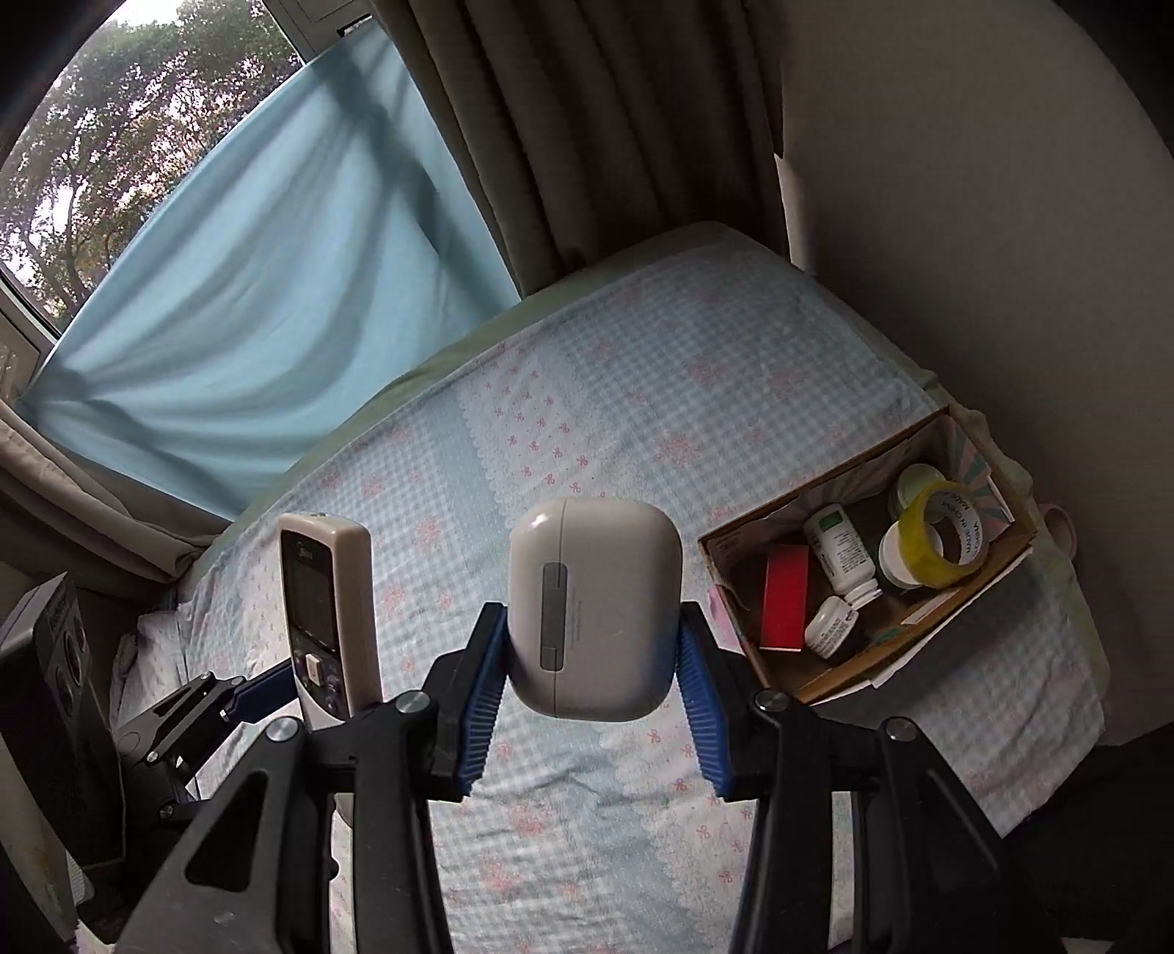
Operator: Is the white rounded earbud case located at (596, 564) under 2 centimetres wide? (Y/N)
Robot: N
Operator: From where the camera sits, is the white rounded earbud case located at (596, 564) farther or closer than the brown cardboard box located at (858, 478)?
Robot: closer
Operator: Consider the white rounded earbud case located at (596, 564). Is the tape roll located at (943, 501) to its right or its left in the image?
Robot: right
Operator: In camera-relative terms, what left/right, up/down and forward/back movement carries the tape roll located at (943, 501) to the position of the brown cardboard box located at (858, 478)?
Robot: left by 8.5 centimetres / up by 2.3 centimetres / forward by 4.7 centimetres
